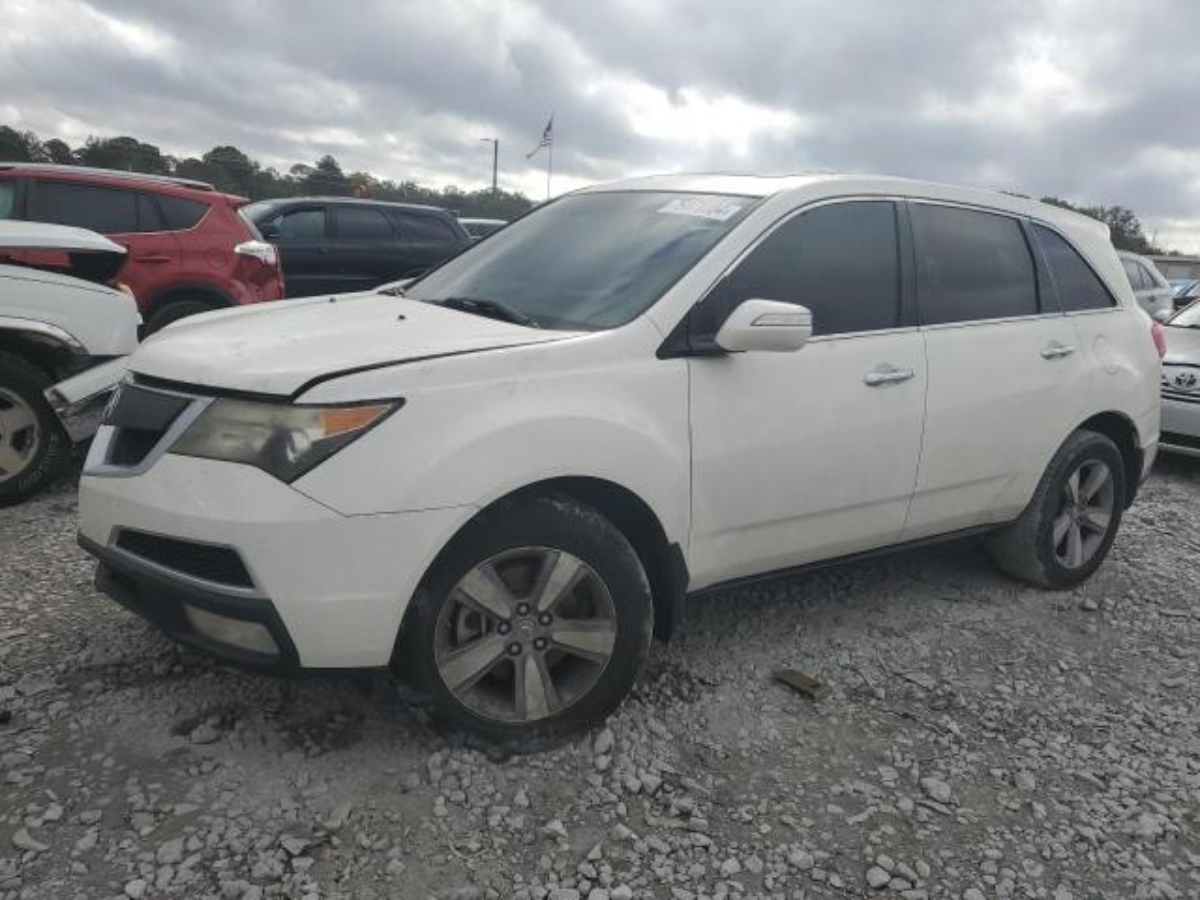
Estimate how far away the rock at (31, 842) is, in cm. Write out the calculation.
Edge pixels: (17, 830), (44, 852)
True size ≈ 8.1 cm
Size in the image = √((44 - 17)² + (852 - 830)²) = 35 px
Focal length ≈ 940 px
Depth = focal length × true size / size in the image = 940 × 8.1 / 35 = 217.5 cm
